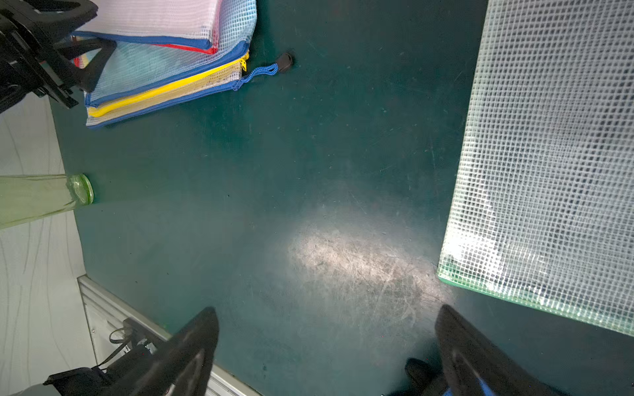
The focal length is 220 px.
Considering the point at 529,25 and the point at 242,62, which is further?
the point at 242,62

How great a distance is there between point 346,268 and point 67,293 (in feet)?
2.397

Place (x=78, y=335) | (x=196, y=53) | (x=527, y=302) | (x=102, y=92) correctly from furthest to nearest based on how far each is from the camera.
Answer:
(x=78, y=335), (x=102, y=92), (x=196, y=53), (x=527, y=302)

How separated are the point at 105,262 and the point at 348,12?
0.643 metres

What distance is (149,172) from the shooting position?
0.355 meters

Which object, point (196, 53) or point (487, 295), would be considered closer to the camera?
point (487, 295)

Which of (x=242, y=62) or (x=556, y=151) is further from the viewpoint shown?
(x=242, y=62)

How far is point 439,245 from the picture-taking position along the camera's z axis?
191mm

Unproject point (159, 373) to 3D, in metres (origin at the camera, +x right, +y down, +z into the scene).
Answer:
(-0.044, 0.046, 0.062)

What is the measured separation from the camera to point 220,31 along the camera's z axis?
23.2 cm

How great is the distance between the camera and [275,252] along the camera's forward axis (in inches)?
10.72

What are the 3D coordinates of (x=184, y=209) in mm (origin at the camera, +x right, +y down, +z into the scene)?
(-202, 19, 333)

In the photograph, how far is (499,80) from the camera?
0.155m

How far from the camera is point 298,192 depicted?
0.242 meters

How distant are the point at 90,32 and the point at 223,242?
0.940ft

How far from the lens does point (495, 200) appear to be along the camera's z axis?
0.165m

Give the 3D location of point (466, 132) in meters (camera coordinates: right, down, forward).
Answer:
(0.111, -0.045, 0.167)

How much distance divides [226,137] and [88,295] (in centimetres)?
61.7

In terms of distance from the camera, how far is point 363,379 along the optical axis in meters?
0.250

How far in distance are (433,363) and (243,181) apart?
268 mm

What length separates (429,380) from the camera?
0.695 feet

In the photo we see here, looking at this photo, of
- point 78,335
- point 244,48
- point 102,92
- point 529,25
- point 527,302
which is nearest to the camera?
point 529,25

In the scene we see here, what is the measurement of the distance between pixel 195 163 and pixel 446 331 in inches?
12.66
